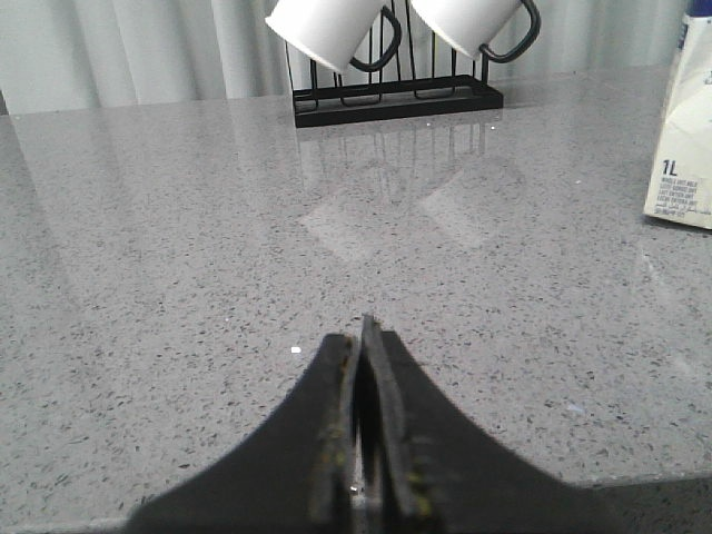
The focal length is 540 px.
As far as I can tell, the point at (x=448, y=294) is 27.3 cm from the camera.
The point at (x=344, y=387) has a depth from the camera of 9.2 cm.
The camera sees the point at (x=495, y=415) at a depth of 20.1 cm.
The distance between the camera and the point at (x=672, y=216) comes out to 31.3 cm.
